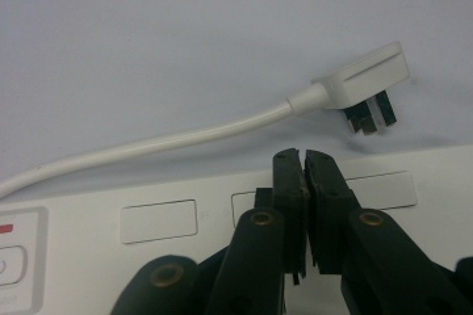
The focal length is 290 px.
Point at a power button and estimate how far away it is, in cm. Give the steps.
Location: (12, 255)
Edges: (11, 247), (11, 282)
Size in pixels = 282 - 247 = 35 px
Real size ≈ 1.3 cm
Distance from the camera = focal length · real size / size in pixels = 290 · 1.3 / 35 = 10.8 cm
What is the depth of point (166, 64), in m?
0.156
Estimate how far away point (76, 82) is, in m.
0.153
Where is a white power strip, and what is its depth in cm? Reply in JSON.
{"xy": [83, 239], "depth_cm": 11.0}
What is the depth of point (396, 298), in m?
0.048
